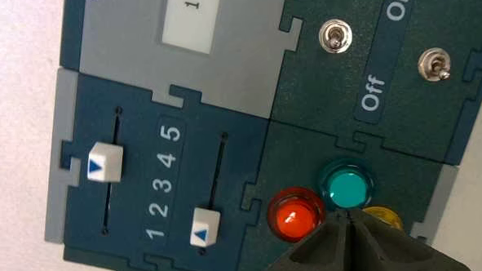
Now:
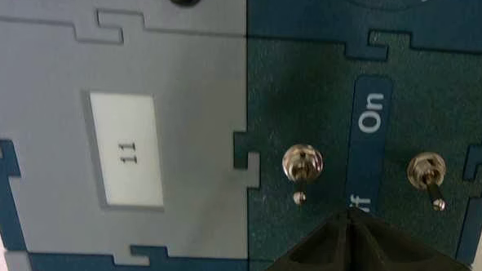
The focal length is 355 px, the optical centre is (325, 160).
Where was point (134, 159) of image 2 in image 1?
[196, 5]
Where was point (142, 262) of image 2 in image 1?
[176, 103]
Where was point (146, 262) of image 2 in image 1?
[180, 104]
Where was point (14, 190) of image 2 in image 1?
[87, 11]
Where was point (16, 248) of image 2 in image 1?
[70, 67]
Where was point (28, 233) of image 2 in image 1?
[85, 54]
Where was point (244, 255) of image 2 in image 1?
[267, 114]
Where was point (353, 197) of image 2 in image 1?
[370, 78]
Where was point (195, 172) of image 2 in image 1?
[245, 26]
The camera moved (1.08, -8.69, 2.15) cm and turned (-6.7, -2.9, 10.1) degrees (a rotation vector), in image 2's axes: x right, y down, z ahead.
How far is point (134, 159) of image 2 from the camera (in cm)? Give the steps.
In image 1: (196, 5)
Lens distortion: small
Corrected for the turn = (196, 5) rotated by (6.7, 2.9, -10.1) degrees = (180, -18)
Disparity in y = -18 - 159 = -177 px
Pixels from centre = -18 - 160 = -178 px
Depth = (focal length · move down - pixels from centre · move ahead) / disparity = (355 · (-8.69) - (-178) · 2.15) / (-177) = (-3084.95 - (-382.7)) / (-177) = -2702.25 / (-177) = 15.3 cm
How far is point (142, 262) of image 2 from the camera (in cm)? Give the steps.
In image 1: (176, 103)
Lens distortion: small
Corrected for the turn = (176, 103) rotated by (6.7, 2.9, -10.1) degrees = (182, 87)
Disparity in y = 87 - 262 = -175 px
Pixels from centre = 87 - 160 = -73 px
Depth = (focal length · move down - pixels from centre · move ahead) / disparity = (355 · (-8.69) - (-73) · 2.15) / (-175) = (-3084.95 - (-156.95)) / (-175) = -2928 / (-175) = 16.7 cm
